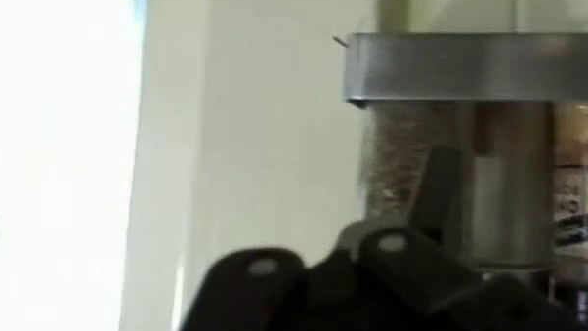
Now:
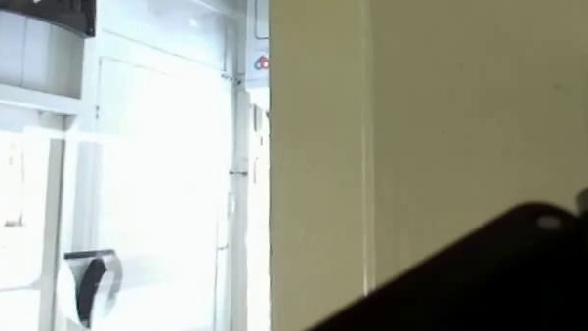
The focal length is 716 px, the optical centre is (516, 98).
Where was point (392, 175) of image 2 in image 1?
[209, 182]
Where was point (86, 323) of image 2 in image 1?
out of view
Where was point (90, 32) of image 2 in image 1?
out of view
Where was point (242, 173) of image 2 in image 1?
hidden
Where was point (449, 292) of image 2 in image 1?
on the gripper
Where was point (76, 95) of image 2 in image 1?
out of view
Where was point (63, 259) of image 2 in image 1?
out of view
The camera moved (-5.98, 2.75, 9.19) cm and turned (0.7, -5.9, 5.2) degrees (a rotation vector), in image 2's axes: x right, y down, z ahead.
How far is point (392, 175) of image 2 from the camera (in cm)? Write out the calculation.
Match in image 1: (209, 182)
Lens distortion: small
With the camera's turn undone = (209, 182) rotated by (-0.7, 5.9, -5.2) degrees = (301, 211)
Disparity in x = 301 − 392 = -91 px
Pixels from centre = 301 − 516 = -215 px
Depth = (focal length × move right − pixels from centre × move ahead) ÷ disparity = (716 × (-5.98) − (-215) × 9.19) ÷ (-91) = (-4281.68 − (-1975.85)) ÷ (-91) = -2305.83 ÷ (-91) = 25.3 cm
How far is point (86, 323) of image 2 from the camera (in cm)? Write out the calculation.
Match in image 1: out of view, so can't triangulate
Depth by eye ≈ 218.3 cm
